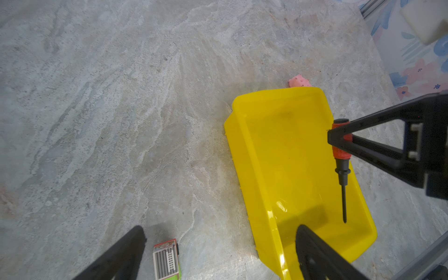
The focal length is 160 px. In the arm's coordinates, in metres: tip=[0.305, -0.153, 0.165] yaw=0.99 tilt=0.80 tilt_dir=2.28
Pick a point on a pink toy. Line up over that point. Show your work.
Pink toy: at (297, 81)
Spot straight below the gripper: (190, 209)
Error right in the picture ≈ 0.212 m
Error up in the picture ≈ 0.238 m
Picture right, in the arm's axes = (cos(yaw), sin(yaw)) = (cos(0.99), sin(0.99)) = (0.549, 0.836)
Picture up, in the arm's axes = (-sin(yaw), cos(yaw)) = (-0.836, 0.549)
Move = error right × picture right + error up × picture up = 0.212 × (0.549, 0.836) + 0.238 × (-0.836, 0.549) = (-0.083, 0.308) m
Goal = tip + move = (0.305, -0.153) + (-0.083, 0.308) = (0.222, 0.155) m
Distance to move = √((-0.083)² + 0.308²) = 0.319 m
Already lined up (within 0.02 m)? 0.319 ≥ 0.02, so no
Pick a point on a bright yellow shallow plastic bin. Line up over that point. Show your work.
Bright yellow shallow plastic bin: at (277, 124)
Spot straight below the gripper: (190, 209)
Error right in the picture ≈ 0.166 m
Error up in the picture ≈ 0.146 m
Picture right, in the arm's axes = (cos(yaw), sin(yaw)) = (cos(0.99), sin(0.99)) = (0.549, 0.836)
Picture up, in the arm's axes = (-sin(yaw), cos(yaw)) = (-0.836, 0.549)
Move = error right × picture right + error up × picture up = 0.166 × (0.549, 0.836) + 0.146 × (-0.836, 0.549) = (-0.031, 0.219) m
Goal = tip + move = (0.305, -0.153) + (-0.031, 0.219) = (0.274, 0.066) m
Distance to move = √((-0.031)² + 0.219²) = 0.221 m
Already lined up (within 0.02 m)? 0.221 ≥ 0.02, so no
